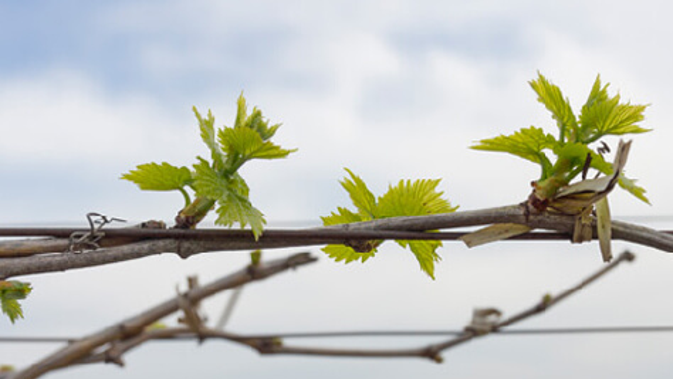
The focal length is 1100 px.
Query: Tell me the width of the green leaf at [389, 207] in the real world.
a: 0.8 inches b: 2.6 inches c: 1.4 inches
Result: b
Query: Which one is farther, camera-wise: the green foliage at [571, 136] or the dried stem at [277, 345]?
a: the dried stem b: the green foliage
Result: a
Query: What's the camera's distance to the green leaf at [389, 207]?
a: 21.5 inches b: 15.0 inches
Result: a
